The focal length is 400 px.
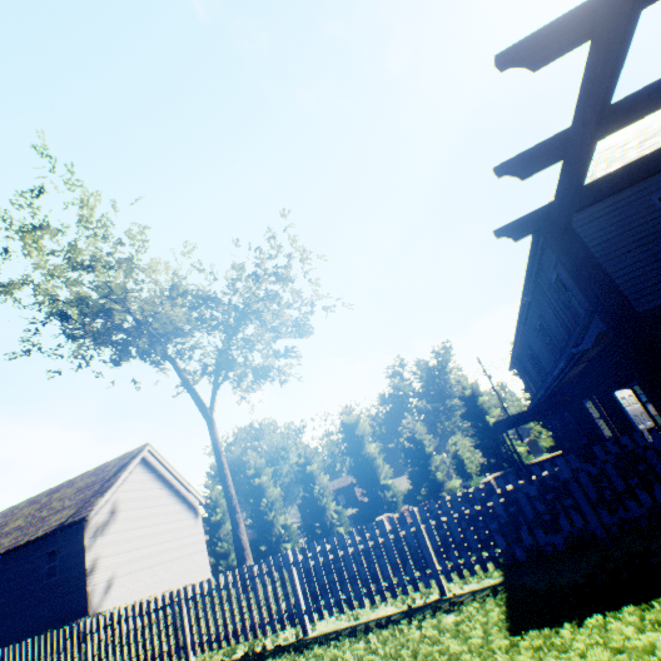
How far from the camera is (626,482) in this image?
29.4 feet

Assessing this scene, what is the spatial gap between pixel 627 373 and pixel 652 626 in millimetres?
9600

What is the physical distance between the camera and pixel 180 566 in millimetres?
27229

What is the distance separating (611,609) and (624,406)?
876cm

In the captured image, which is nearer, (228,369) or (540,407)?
(540,407)

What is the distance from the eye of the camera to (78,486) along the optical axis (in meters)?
27.6

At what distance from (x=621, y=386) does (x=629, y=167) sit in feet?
37.8

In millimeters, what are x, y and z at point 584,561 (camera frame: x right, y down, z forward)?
(3721, 3401, 6138)

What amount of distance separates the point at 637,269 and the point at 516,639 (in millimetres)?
9376

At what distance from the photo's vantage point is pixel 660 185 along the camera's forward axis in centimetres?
1045

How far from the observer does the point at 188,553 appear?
2831 cm

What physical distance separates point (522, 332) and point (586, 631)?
18866 mm

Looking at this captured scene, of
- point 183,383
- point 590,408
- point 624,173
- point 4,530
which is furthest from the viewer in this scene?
point 4,530

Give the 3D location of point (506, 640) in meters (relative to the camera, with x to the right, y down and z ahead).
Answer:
(1.78, 3.16, 4.23)

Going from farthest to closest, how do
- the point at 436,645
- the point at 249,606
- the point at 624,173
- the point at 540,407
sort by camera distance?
the point at 540,407 > the point at 249,606 > the point at 436,645 > the point at 624,173

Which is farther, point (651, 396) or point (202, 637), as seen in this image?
point (651, 396)

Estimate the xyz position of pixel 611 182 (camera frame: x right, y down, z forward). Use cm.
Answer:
(209, -111, 306)

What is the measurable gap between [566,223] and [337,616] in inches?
319

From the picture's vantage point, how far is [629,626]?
3735mm

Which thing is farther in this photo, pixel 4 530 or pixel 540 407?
pixel 4 530

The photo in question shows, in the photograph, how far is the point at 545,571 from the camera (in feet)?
20.7

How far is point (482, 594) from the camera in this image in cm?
627

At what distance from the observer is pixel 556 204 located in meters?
2.82
